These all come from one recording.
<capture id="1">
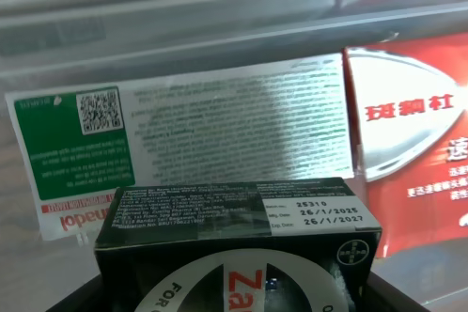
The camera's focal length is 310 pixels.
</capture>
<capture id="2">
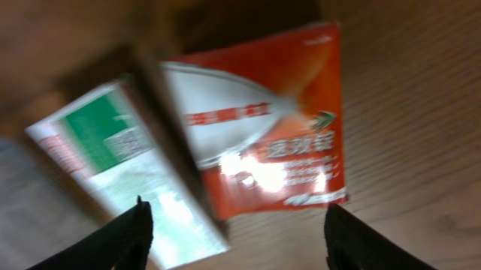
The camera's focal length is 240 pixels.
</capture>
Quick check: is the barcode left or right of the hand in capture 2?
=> Left.
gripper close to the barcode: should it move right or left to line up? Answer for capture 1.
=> Left.
